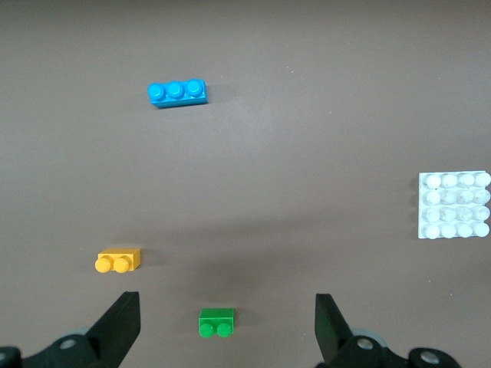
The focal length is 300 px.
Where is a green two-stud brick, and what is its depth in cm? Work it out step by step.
Location: (218, 322)
Opposite edges: (198, 323), (233, 323)
Span in pixels = 233 - 198 = 35 px
True span ≈ 6.3 cm
Depth = focal length * true span / span in pixels = 300 * 6.3 / 35 = 54.0 cm
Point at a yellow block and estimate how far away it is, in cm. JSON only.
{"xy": [119, 261], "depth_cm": 51.0}
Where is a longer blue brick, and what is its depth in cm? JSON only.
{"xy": [177, 93], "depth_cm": 49.0}
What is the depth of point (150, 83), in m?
0.536
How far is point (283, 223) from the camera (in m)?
0.564
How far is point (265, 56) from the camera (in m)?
0.538
